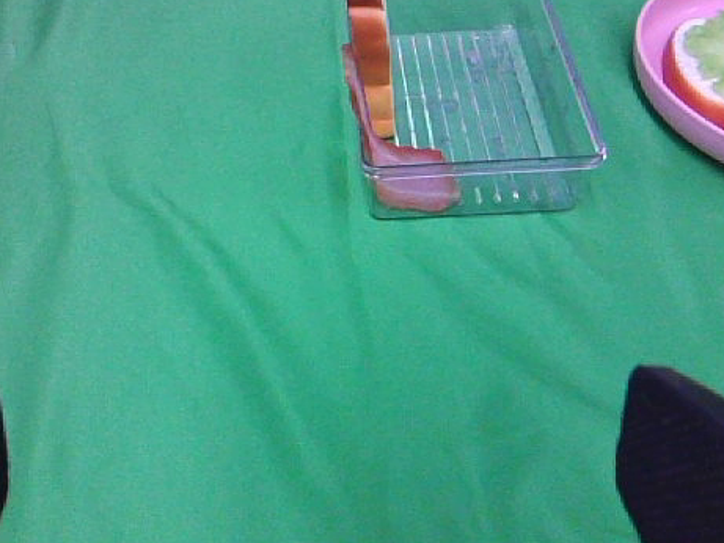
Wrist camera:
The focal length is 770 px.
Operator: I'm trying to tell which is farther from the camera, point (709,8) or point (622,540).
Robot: Point (709,8) is further away.
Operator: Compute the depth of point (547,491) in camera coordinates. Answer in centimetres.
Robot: The depth is 36.8 cm.
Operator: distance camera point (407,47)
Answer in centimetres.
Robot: Depth: 54.8 cm.
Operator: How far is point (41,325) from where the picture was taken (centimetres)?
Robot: Depth: 41.1 cm.
